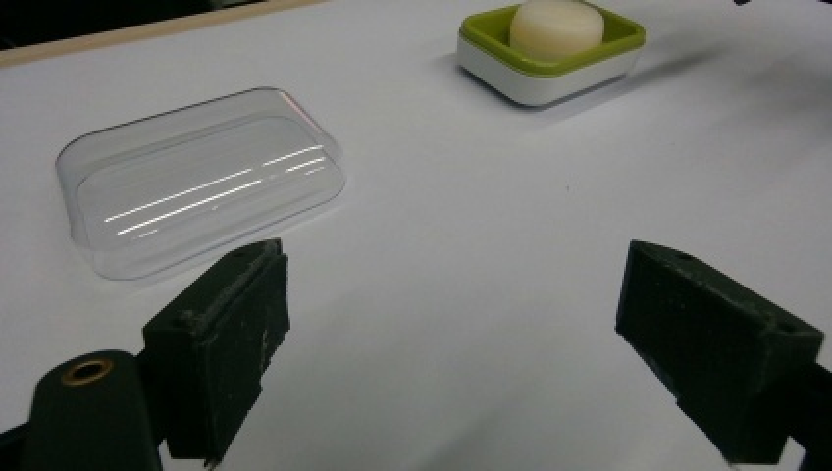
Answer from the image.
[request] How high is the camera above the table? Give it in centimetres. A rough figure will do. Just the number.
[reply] 17
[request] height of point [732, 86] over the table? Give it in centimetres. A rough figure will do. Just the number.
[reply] 0
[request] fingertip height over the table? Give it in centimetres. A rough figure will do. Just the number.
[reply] 8
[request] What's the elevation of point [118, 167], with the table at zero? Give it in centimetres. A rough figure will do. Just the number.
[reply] 2
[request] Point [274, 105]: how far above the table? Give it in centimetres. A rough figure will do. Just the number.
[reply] 2
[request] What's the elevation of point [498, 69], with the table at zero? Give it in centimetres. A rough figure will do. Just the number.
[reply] 2
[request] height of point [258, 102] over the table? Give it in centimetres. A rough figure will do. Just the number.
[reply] 2
